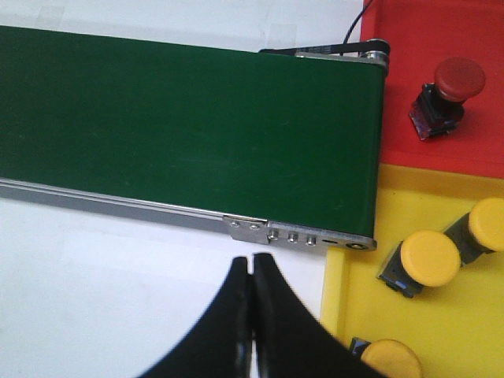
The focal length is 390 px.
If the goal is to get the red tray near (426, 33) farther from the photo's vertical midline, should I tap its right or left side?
left
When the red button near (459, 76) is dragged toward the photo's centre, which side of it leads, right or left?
left
